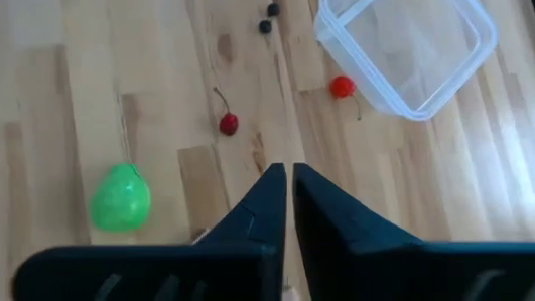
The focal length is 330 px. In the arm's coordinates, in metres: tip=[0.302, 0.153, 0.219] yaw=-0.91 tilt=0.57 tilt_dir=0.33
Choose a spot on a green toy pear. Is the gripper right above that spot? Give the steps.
Green toy pear: pixel (121, 200)
Where the gripper would land: (222, 178)
Error right in the image ≈ -0.087 m
Error up in the image ≈ -0.019 m
Image right, in the arm's axes = (cos(yaw), sin(yaw)) = (cos(-0.91), sin(-0.91)) = (0.614, -0.790)
Image up, in the arm's axes = (-sin(yaw), cos(yaw)) = (0.790, 0.614)
Move = error right · image right + error up · image up = -0.087 · (0.614, -0.790) + (-0.019) · (0.790, 0.614) = (-0.068, 0.057) m
Target = tip + move = (0.302, 0.153) + (-0.068, 0.057) = (0.234, 0.210) m
Length of the move = √((-0.068)² + 0.057²) = 0.089 m
Lined up (within 0.02 m)? 0.089 ≥ 0.02, so no
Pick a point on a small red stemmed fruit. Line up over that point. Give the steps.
Small red stemmed fruit: pixel (229, 123)
Where the gripper would land: (222, 178)
Error right in the image ≈ 0.005 m
Error up in the image ≈ 0.056 m
Image right, in the arm's axes = (cos(yaw), sin(yaw)) = (cos(-0.91), sin(-0.91)) = (0.614, -0.790)
Image up, in the arm's axes = (-sin(yaw), cos(yaw)) = (0.790, 0.614)
Move = error right · image right + error up · image up = 0.005 · (0.614, -0.790) + 0.056 · (0.790, 0.614) = (0.047, 0.030) m
Target = tip + move = (0.302, 0.153) + (0.047, 0.030) = (0.349, 0.183) m
Length of the move = √(0.047² + 0.030²) = 0.056 m
Already lined up (within 0.02 m)? 0.056 ≥ 0.02, so no
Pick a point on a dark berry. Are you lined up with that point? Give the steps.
Dark berry: pixel (265, 24)
Where the gripper would land: (222, 178)
Error right in the image ≈ 0.044 m
Error up in the image ≈ 0.171 m
Image right, in the arm's axes = (cos(yaw), sin(yaw)) = (cos(-0.91), sin(-0.91)) = (0.614, -0.790)
Image up, in the arm's axes = (-sin(yaw), cos(yaw)) = (0.790, 0.614)
Move = error right · image right + error up · image up = 0.044 · (0.614, -0.790) + 0.171 · (0.790, 0.614) = (0.162, 0.070) m
Target = tip + move = (0.302, 0.153) + (0.162, 0.070) = (0.464, 0.223) m
Length of the move = √(0.162² + 0.070²) = 0.176 m
Lined up (within 0.02 m)? 0.176 ≥ 0.02, so no
